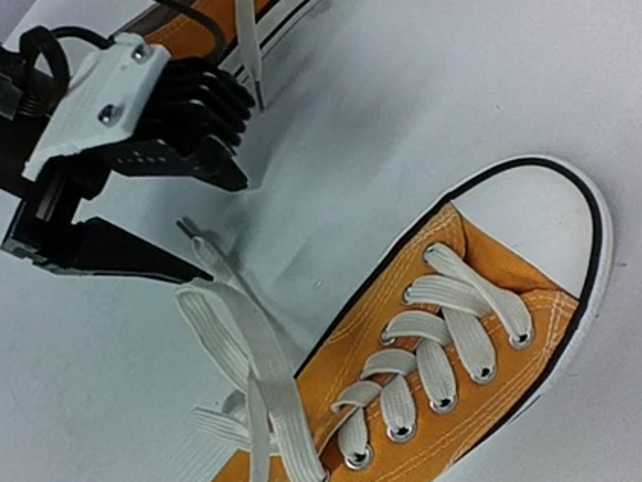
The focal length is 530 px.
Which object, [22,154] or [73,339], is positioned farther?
[73,339]

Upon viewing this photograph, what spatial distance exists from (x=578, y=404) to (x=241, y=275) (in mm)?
177

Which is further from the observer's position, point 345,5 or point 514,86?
point 345,5

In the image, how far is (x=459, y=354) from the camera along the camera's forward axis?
16.8 centimetres

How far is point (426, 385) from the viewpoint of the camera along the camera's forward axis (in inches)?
6.54

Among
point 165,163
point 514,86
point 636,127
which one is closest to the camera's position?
point 165,163

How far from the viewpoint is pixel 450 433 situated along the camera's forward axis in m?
0.166

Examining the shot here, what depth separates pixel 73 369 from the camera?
30.4 centimetres

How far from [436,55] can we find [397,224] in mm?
98

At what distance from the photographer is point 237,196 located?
0.958 feet

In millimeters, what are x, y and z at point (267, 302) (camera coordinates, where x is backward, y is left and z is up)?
(-263, 27, -31)

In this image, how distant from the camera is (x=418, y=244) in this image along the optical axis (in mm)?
205

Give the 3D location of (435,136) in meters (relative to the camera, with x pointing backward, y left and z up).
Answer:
(-0.255, -0.057, 0.052)

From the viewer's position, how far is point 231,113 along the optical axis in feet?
0.518

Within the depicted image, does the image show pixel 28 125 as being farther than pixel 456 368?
Yes

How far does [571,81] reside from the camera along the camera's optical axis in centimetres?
23.4

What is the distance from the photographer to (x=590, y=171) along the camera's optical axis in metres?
0.218

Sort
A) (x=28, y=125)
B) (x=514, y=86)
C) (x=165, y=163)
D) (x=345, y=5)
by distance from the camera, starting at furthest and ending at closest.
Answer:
(x=345, y=5) > (x=514, y=86) > (x=28, y=125) > (x=165, y=163)

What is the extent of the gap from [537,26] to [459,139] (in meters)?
0.080

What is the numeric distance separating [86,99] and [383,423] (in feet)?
0.484

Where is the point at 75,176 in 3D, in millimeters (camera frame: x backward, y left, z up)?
(-196, 99, 27)

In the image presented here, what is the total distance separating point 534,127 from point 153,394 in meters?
0.243

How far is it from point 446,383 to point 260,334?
0.111m
